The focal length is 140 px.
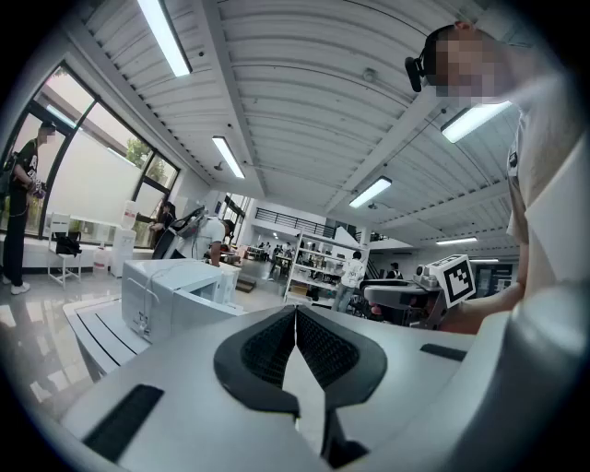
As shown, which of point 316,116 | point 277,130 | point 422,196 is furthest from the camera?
point 422,196

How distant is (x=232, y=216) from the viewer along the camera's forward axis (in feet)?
14.882

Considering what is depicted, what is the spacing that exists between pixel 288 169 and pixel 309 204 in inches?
62.84

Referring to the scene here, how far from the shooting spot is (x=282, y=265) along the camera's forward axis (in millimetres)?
4587

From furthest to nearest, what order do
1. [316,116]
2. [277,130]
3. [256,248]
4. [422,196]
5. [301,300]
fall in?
[256,248] > [301,300] > [422,196] > [277,130] > [316,116]

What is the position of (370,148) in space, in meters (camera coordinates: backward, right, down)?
(-1.653, 1.075, -1.295)

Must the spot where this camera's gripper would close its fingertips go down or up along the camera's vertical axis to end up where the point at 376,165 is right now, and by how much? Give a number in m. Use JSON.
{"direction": "up", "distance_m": 1.127}

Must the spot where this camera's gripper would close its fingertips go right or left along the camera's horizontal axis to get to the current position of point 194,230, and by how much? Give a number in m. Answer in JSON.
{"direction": "left", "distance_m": 1.078}

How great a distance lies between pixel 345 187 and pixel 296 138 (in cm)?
144.9

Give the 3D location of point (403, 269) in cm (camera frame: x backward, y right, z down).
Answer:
(-432.5, 398.5, 113.5)

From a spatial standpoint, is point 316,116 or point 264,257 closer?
point 316,116

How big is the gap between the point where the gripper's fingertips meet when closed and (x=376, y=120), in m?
2.031

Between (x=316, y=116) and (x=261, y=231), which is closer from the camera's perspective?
(x=316, y=116)

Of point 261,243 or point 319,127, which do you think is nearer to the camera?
point 319,127

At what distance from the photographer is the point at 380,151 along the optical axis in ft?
5.070

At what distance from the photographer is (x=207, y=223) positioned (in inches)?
56.33

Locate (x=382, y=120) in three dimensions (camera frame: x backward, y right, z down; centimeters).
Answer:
(-116.2, 100.4, -137.5)

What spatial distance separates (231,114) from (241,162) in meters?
1.438

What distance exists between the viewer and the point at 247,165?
8.455 ft

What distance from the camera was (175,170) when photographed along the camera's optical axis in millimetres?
2684

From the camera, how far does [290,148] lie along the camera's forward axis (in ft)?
6.876

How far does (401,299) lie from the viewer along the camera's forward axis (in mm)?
177

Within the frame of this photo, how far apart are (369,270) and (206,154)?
620.4 centimetres

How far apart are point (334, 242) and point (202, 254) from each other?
10.215 ft

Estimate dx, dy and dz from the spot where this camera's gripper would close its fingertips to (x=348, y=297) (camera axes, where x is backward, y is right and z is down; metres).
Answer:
(-2.945, 1.247, 1.338)

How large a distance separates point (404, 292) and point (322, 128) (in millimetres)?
2095

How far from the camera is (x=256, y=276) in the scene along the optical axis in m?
4.359
